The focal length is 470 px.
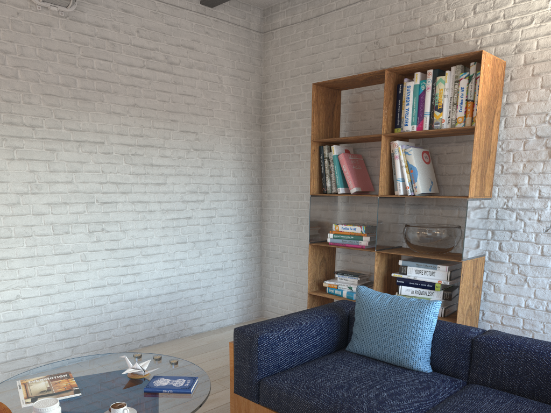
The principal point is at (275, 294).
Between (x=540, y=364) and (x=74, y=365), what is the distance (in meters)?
2.40

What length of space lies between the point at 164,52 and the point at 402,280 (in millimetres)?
2646

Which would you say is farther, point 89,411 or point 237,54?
point 237,54

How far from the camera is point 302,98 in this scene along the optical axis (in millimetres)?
4279

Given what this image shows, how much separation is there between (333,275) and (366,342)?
62.4 inches

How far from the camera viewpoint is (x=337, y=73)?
156 inches

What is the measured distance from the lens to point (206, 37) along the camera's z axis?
4.07 metres

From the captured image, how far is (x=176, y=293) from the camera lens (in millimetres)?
4280

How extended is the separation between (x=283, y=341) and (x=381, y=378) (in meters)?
0.55

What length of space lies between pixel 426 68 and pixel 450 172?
2.42 ft

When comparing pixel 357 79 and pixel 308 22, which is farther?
pixel 308 22

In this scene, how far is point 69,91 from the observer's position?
3.36 m

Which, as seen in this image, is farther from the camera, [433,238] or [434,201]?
[434,201]

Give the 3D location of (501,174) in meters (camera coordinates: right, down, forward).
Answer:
(1.53, -0.81, 3.17)

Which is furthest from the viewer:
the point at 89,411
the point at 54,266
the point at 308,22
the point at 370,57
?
the point at 308,22

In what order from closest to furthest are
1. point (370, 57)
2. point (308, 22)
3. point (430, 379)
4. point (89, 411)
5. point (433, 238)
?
point (89, 411)
point (430, 379)
point (433, 238)
point (370, 57)
point (308, 22)

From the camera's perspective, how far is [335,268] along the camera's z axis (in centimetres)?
430

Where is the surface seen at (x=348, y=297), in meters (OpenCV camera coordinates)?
(0.59, 0.03, 3.78)

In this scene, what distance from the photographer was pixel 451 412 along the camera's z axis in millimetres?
2077

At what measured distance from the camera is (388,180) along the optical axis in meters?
3.44

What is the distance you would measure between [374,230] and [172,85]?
2.08 m

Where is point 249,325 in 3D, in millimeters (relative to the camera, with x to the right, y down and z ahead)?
(-145, 173, 2607)

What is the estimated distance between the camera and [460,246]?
11.3 feet
